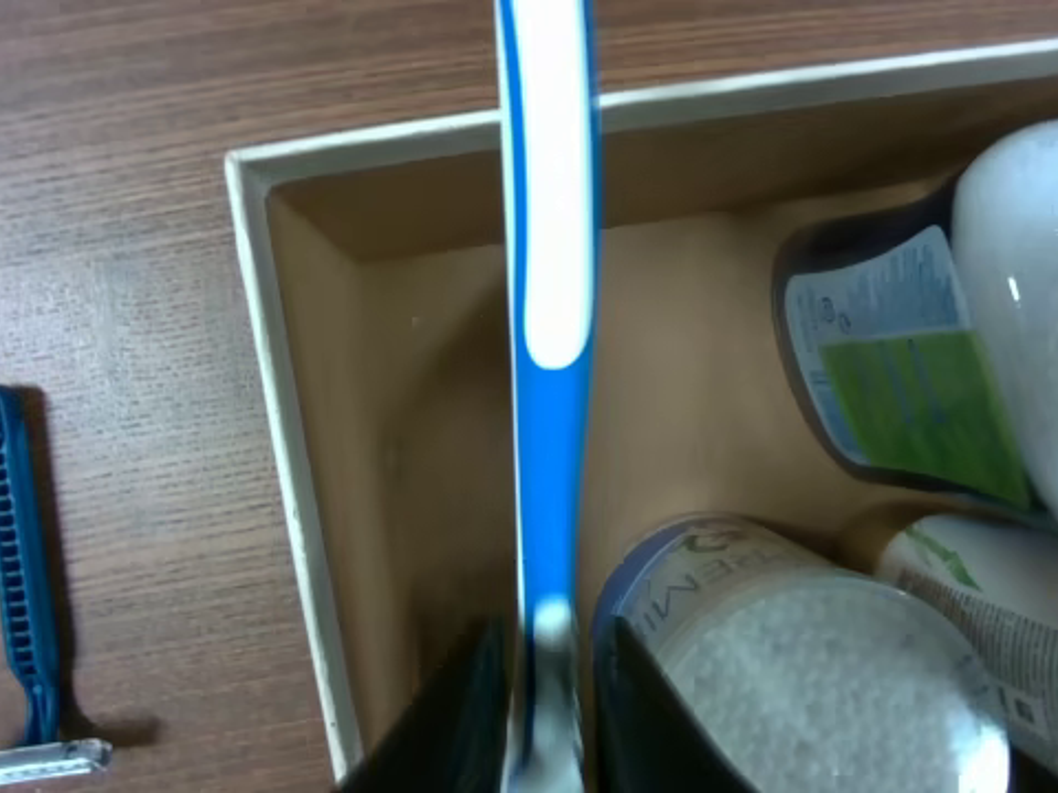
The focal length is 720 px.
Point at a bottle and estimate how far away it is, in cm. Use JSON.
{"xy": [1021, 340], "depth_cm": 12.3}
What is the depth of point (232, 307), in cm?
21.7
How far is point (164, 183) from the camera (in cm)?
21.5
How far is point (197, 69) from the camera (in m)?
0.21
